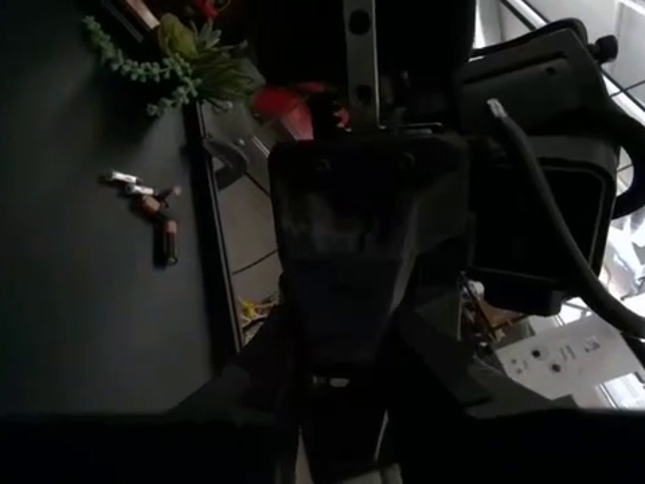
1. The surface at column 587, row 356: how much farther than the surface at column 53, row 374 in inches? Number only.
133.8
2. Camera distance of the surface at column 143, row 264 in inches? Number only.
15.1
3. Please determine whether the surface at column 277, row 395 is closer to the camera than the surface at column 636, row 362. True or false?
True
